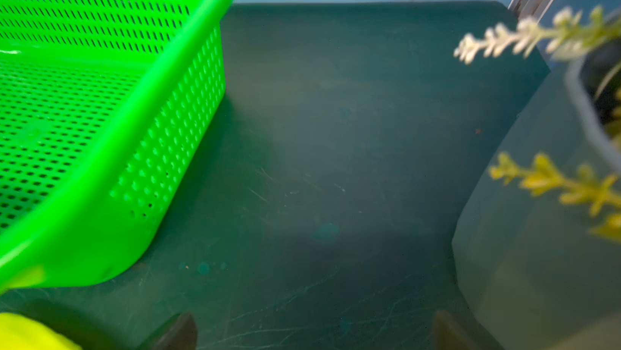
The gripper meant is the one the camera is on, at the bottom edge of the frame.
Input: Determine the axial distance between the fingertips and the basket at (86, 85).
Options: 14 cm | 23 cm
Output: 23 cm
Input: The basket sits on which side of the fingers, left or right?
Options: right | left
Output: left
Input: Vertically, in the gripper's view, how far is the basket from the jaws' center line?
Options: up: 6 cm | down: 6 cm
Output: up: 6 cm
